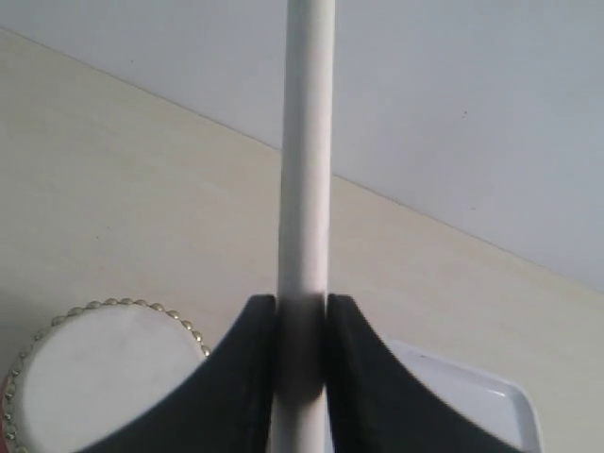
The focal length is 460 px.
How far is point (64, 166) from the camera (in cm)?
52.3
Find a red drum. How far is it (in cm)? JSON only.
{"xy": [105, 362], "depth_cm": 29.4}
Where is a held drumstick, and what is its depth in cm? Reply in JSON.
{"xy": [308, 141], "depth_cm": 11.4}
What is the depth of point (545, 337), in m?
0.607
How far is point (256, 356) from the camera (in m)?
0.085
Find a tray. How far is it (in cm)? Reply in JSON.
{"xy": [476, 396], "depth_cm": 50.4}
